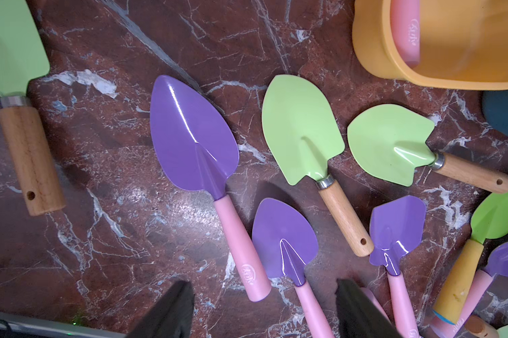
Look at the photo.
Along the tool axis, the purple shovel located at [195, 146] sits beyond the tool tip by 133mm.
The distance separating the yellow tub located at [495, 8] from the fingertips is 319mm.
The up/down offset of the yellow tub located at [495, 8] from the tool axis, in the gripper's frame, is 114mm up.
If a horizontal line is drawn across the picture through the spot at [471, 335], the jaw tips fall above it.
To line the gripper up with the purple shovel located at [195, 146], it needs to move 63mm to the left.
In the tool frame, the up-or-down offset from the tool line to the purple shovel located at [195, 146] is 5mm up.
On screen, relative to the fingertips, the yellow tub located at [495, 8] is higher.
